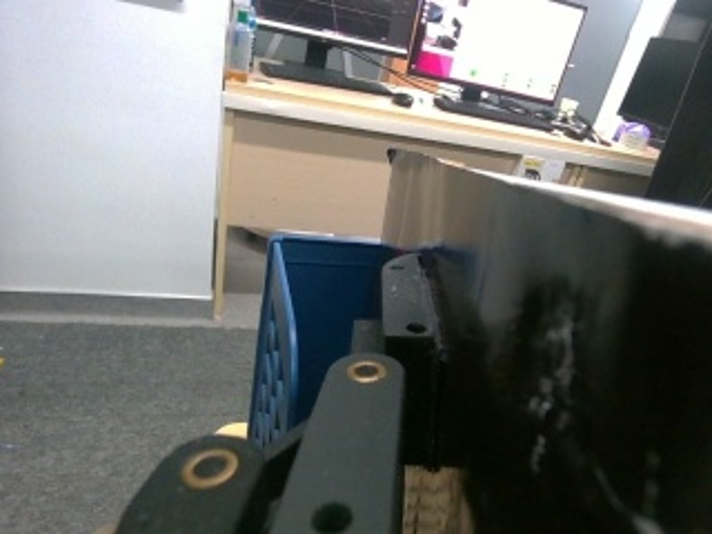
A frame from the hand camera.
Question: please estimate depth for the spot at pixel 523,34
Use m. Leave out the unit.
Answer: 1.71

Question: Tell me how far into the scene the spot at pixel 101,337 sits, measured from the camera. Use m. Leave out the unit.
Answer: 1.44

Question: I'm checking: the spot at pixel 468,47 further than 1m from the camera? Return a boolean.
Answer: true

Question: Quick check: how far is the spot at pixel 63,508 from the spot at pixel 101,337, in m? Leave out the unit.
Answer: 0.55

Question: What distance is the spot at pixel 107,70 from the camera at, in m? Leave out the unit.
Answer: 1.19

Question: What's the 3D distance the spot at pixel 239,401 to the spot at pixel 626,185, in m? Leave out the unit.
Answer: 1.51

